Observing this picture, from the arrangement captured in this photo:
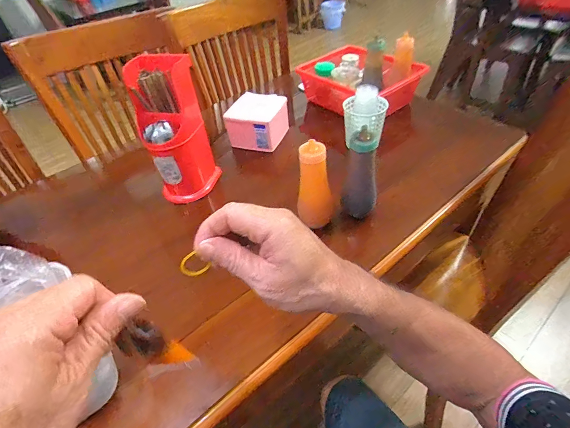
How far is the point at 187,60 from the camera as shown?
0.620m

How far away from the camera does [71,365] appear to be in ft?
0.583

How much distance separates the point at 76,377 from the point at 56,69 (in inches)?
39.19

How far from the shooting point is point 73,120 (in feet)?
3.170

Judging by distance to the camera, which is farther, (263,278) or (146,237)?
(146,237)

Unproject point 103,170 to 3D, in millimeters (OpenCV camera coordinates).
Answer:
(-614, -147, 1088)

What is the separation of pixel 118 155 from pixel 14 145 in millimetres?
300

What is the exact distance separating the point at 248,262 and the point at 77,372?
127mm

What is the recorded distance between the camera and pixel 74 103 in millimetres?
947

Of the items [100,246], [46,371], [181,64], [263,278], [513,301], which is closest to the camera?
[46,371]

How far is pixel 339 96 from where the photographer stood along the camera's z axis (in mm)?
841

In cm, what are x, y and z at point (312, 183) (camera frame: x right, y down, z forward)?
(4.8, -5.4, 56.4)

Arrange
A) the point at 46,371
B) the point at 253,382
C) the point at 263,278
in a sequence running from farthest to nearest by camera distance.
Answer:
the point at 253,382, the point at 263,278, the point at 46,371

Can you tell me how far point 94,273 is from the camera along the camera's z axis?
3.759 ft

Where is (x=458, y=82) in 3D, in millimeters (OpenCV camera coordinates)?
(999, -760, 1860)

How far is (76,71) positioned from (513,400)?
1157mm

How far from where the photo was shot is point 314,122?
39.86 inches

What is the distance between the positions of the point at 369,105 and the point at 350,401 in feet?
1.980

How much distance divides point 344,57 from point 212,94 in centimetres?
43.8

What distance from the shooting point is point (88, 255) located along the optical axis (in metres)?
1.133

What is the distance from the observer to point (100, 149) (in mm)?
1045

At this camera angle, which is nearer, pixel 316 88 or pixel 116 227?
pixel 316 88

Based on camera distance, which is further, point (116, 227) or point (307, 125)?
point (116, 227)
